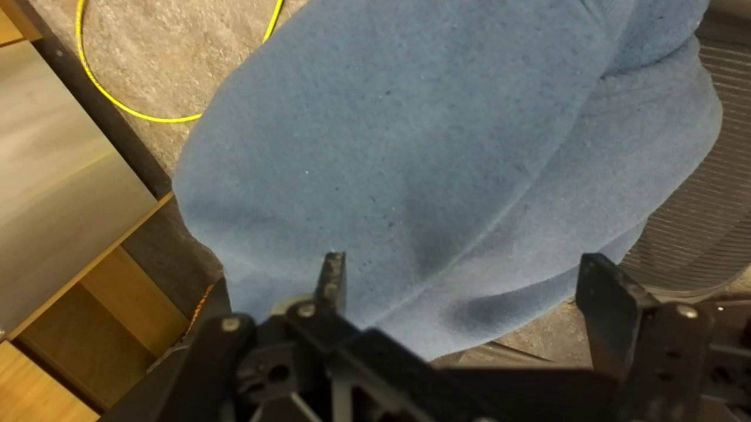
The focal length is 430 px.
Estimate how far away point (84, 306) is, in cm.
151.2
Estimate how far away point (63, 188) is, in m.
1.20
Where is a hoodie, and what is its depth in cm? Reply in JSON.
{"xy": [410, 135], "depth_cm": 17.5}
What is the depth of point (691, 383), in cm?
8.2
